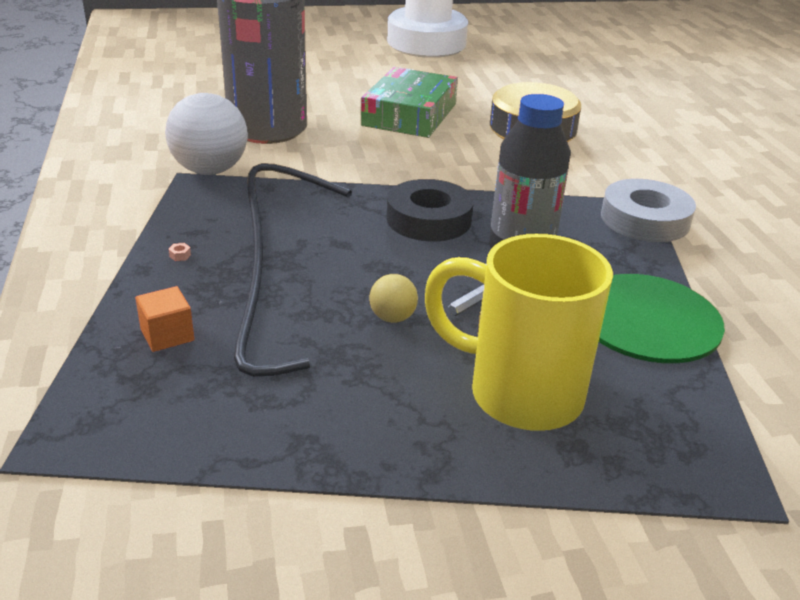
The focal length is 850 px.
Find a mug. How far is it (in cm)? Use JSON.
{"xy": [529, 329], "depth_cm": 44.0}
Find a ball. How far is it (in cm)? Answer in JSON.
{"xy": [206, 134], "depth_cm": 67.5}
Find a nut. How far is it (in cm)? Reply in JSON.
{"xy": [179, 252], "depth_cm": 60.3}
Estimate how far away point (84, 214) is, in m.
0.661
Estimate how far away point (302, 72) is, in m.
0.762
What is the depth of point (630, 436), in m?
0.476
